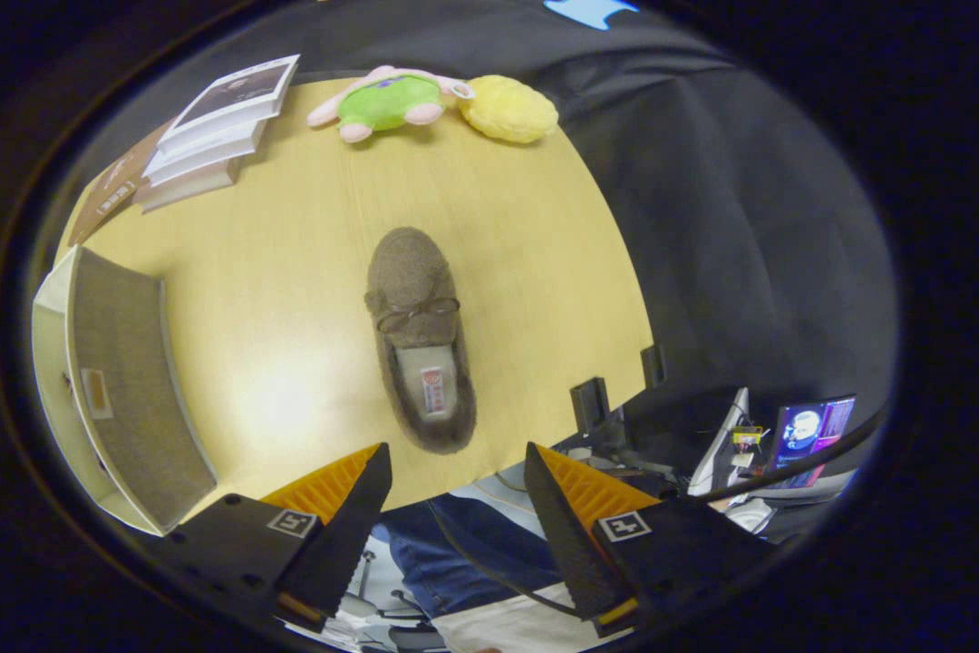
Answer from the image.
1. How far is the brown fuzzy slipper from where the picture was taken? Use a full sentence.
Measured from the camera, the brown fuzzy slipper is 241 mm away.
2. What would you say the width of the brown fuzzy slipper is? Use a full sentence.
The breadth of the brown fuzzy slipper is about 73 mm.
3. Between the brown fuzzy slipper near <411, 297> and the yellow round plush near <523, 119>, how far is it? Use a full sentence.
The vector from the yellow round plush near <523, 119> to the brown fuzzy slipper near <411, 297> has a length of 371 mm.
